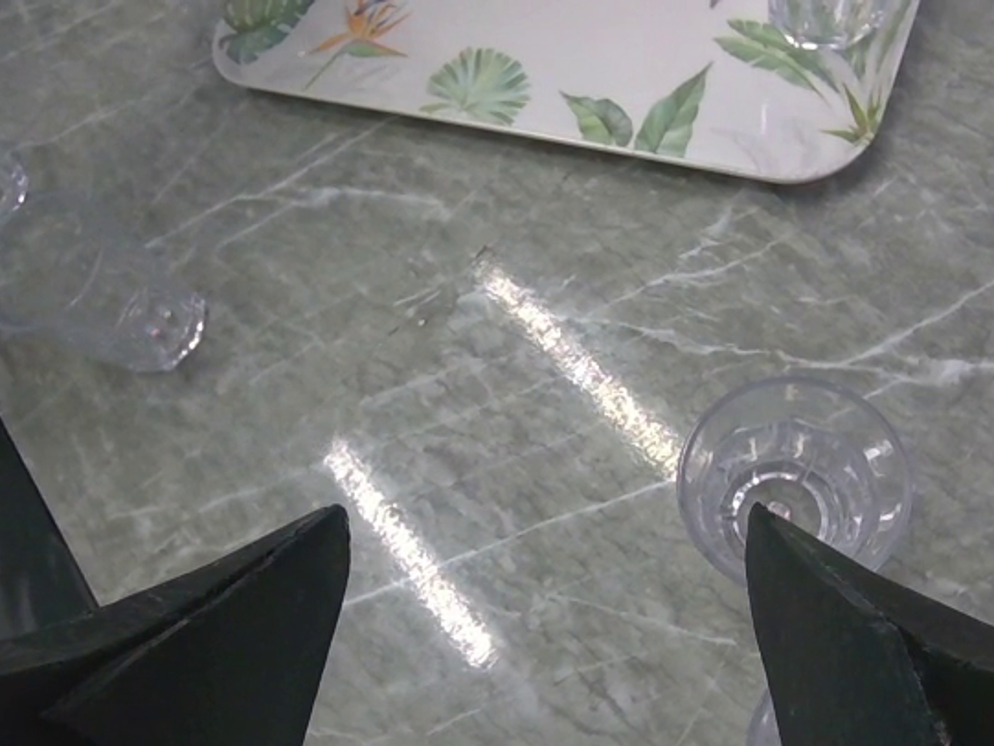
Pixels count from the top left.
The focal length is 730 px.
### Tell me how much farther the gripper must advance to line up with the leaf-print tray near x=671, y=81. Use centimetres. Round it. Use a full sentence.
The fingertips would draw level with the leaf-print tray near x=671, y=81 after a forward move of 35 centimetres.

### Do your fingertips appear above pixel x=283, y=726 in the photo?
Yes.

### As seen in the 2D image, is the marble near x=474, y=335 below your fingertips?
No.

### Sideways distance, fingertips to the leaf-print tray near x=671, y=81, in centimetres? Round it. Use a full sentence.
Taken left-right from the claw, the leaf-print tray near x=671, y=81 is located 6 centimetres to the right.

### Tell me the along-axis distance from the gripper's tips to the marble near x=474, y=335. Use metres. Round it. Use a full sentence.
Only counting the approach direction, the marble near x=474, y=335 is forward of the fingertip plane by 0.23 metres.

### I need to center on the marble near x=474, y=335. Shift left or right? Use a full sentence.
The side of the gripper that the marble near x=474, y=335 is on is the left.

